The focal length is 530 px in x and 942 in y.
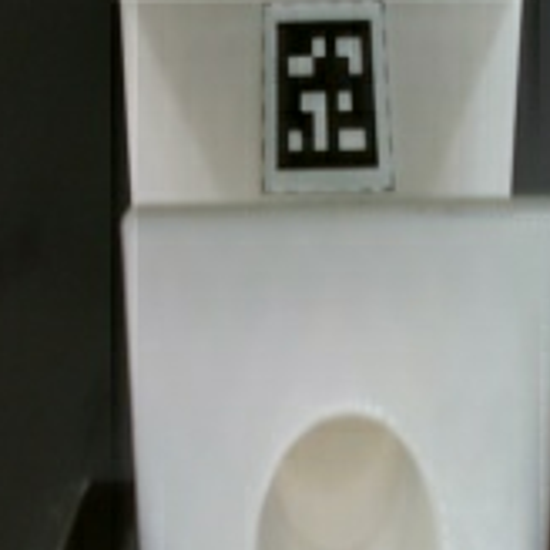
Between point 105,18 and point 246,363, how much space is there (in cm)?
7.9

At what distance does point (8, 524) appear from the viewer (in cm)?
14.7

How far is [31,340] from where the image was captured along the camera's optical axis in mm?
138

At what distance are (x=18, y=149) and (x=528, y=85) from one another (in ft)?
0.401

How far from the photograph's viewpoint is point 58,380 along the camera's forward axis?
0.139m

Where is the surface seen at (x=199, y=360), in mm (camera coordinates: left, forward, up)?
(9, 66, -6)

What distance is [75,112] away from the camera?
12.8 cm

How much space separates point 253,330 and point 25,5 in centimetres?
8.9

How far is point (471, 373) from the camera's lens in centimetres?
6.5

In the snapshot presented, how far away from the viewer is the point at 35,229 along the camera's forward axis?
13.3 cm

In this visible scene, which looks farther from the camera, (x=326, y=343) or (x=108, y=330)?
(x=108, y=330)

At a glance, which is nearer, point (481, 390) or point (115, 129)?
point (481, 390)

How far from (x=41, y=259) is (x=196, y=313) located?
0.083 metres

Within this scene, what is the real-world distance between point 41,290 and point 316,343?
94 mm

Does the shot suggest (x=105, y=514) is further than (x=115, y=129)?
No

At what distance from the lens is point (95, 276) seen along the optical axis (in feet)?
0.441

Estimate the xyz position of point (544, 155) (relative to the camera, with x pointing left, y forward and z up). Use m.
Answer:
(-0.066, 0.126, 0.016)

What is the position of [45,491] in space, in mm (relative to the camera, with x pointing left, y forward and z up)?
(60, 145, -32)

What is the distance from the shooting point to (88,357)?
13.8cm

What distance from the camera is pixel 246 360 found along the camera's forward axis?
6.6 centimetres
